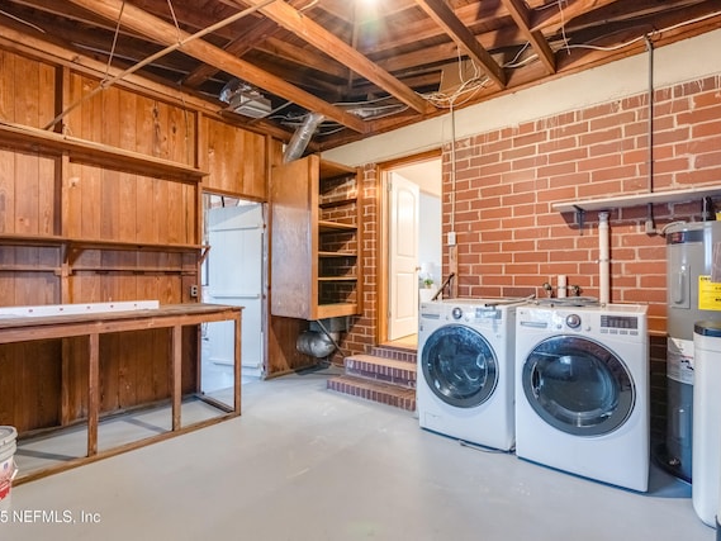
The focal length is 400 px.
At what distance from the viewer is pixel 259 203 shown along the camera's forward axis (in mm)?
4401

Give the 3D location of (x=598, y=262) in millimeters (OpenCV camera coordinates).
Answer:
(1723, -54, 2826)

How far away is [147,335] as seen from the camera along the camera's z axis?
3421mm

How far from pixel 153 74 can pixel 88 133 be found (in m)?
0.80

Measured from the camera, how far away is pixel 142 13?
7.98 feet

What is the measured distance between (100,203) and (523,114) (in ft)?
11.3

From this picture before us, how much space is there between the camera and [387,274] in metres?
4.33

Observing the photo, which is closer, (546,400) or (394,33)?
(546,400)

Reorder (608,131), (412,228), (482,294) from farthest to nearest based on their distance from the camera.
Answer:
(412,228)
(482,294)
(608,131)

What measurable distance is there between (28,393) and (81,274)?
89 centimetres

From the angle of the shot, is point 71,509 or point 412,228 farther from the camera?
point 412,228

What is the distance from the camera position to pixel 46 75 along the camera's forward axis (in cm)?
288

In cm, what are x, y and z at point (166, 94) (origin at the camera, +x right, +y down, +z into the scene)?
(-168, -153, 346)

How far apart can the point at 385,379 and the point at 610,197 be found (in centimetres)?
235

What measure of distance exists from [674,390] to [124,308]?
3528 mm

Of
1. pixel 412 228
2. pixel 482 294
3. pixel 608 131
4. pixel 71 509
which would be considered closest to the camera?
pixel 71 509

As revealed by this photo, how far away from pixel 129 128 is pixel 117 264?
1.12m

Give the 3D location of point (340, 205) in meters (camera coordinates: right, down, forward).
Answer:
(-0.24, -0.77, 4.71)

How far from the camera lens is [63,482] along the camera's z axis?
2188 millimetres

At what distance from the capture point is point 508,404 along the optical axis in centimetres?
247

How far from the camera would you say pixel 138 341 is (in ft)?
11.1

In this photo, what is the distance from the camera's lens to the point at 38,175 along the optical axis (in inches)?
111

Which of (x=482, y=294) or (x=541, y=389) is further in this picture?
(x=482, y=294)
